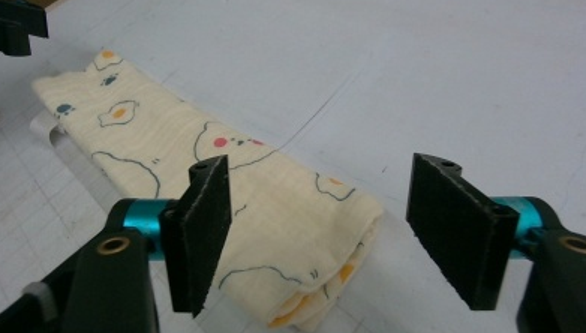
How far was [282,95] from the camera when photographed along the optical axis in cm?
23.0

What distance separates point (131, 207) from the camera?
7.6 cm

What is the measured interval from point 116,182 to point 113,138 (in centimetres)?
4.0

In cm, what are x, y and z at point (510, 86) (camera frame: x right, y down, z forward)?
(12.5, -4.6, 18.9)

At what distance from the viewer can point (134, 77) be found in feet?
0.849

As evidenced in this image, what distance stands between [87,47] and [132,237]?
0.377 meters

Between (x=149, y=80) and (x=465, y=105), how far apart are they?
0.740 feet

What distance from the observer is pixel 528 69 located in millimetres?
193

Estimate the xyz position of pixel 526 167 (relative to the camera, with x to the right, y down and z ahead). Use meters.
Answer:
(0.113, 0.000, 0.160)

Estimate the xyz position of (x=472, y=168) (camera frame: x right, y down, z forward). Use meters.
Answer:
(0.091, 0.001, 0.166)

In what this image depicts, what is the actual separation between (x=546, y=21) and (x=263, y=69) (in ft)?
0.629

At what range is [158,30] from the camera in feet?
1.098

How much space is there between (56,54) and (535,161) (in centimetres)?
45.6

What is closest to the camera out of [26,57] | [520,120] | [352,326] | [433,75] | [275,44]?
[352,326]

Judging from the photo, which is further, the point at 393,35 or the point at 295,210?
the point at 393,35

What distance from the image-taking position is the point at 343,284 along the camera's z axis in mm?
145

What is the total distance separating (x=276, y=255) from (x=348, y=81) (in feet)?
0.450

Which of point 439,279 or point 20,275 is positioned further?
point 20,275

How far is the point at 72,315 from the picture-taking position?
48mm

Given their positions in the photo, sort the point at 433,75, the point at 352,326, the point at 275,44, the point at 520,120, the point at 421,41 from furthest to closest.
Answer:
the point at 275,44, the point at 421,41, the point at 433,75, the point at 520,120, the point at 352,326

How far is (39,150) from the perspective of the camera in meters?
0.263

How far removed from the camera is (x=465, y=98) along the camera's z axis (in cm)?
19.2
